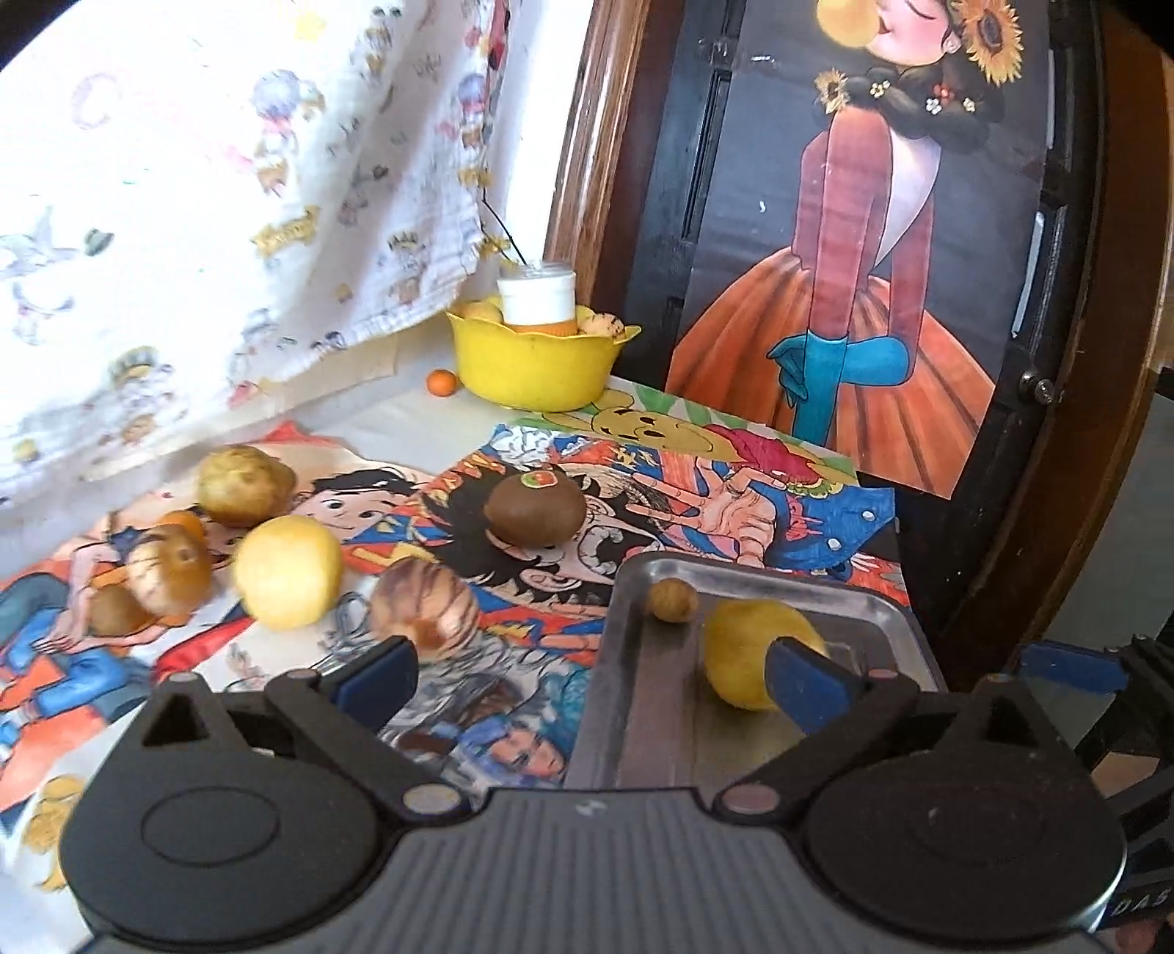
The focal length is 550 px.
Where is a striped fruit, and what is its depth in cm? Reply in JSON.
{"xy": [424, 610], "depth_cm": 22.7}
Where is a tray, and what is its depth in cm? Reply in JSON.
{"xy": [771, 580], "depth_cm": 34.8}
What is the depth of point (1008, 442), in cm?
81.7
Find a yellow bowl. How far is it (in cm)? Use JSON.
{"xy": [536, 360], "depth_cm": 52.9}
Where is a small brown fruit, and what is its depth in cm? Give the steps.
Position in the image: (672, 600)
Edges: (647, 600), (698, 600)
Span in the image = 698 - 647 = 51 px
True span: about 3.0 cm
Distance from the camera = focal length * true span / span in the image = 550 * 3.0 / 51 = 32.4 cm
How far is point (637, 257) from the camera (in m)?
0.86
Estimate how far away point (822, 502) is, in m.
0.44
